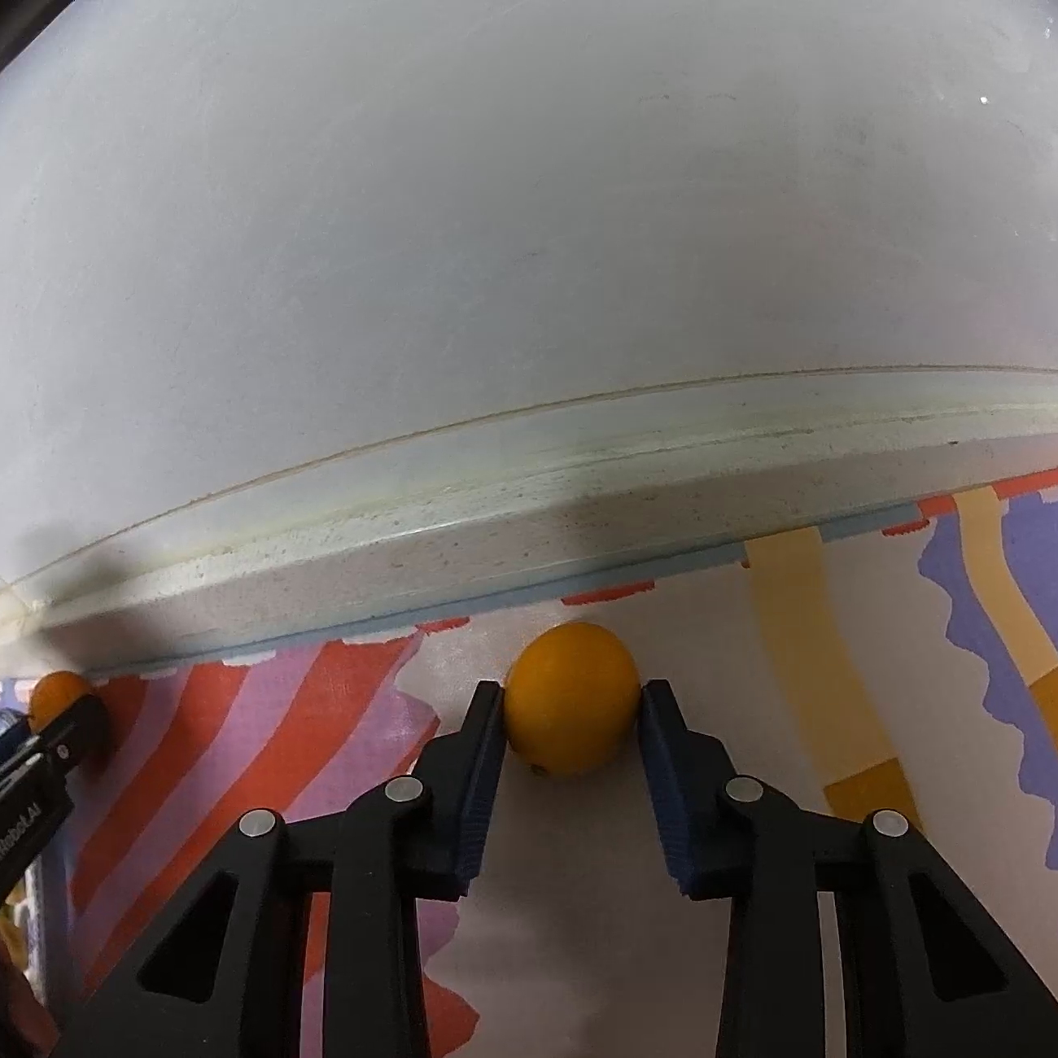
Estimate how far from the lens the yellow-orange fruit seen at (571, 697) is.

11 cm.

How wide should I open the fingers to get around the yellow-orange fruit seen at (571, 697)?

3 cm.

